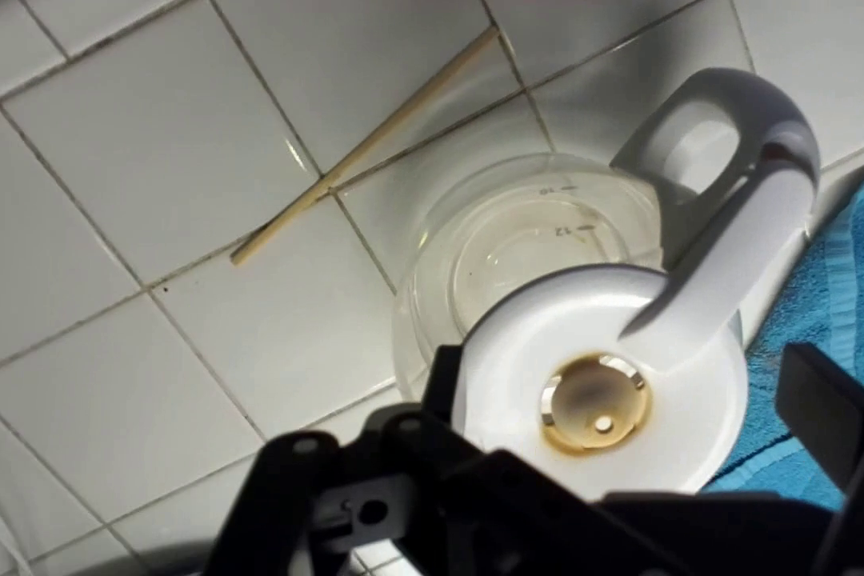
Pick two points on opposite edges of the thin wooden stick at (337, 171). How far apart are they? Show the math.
Physical size ≈ 17.8 cm
Opposite edges: (234, 263), (497, 30)
Size in pixels = √((497 - 234)² + (263 - 30)²) = 351 px
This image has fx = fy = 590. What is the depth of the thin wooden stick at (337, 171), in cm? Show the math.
Depth = focal length · physical size / size in pixels = 590 · 17.8 / 351 = 29.9 cm
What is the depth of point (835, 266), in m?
0.323
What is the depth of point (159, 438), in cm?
33.8
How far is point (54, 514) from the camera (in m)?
0.347
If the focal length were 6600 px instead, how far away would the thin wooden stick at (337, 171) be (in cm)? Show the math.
Depth = focal length · physical size / size in pixels = 6600 · 17.8 / 351 = 334.7 cm
